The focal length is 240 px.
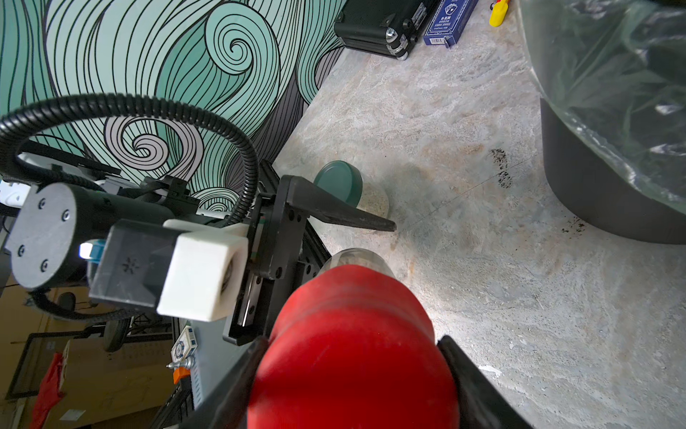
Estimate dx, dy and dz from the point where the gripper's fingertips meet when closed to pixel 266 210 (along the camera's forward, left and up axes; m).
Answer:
(0.085, 0.062, 0.052)

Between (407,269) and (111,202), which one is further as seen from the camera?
(407,269)

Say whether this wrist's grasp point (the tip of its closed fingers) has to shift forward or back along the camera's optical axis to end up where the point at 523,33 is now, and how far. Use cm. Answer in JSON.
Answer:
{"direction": "forward", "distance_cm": 2.1}

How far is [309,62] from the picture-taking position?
619mm

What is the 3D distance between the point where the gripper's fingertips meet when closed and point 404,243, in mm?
296

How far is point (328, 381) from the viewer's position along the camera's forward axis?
2.55 inches

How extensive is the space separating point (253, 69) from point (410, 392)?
65.8 cm

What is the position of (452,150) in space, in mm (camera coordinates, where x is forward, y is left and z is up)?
(372, -159, 89)

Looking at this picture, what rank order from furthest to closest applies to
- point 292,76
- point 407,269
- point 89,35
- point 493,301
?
point 292,76 > point 89,35 > point 407,269 > point 493,301

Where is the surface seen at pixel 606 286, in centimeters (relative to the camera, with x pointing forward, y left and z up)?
(24.0, -25.7, -7.0)

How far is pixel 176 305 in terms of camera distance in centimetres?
9.7

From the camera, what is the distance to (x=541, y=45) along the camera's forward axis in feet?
0.361

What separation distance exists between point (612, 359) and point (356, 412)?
305 millimetres

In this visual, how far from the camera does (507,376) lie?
0.265 m

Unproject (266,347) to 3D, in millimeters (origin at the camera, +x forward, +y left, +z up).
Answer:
(82, 28, -43)

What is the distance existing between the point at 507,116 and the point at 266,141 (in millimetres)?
567

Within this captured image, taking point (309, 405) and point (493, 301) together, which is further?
point (493, 301)

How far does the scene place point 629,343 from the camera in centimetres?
22.2

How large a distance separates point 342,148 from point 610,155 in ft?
1.441

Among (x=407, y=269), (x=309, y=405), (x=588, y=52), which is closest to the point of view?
(x=309, y=405)

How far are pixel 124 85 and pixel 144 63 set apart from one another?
5.6 cm

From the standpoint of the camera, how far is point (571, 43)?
9.8 cm

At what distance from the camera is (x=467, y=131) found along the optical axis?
365 mm

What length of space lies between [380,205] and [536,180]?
200 mm

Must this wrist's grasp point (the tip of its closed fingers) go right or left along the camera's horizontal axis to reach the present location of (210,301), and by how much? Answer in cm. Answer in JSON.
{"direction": "left", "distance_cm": 5.8}

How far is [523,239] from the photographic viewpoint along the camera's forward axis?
0.289 m
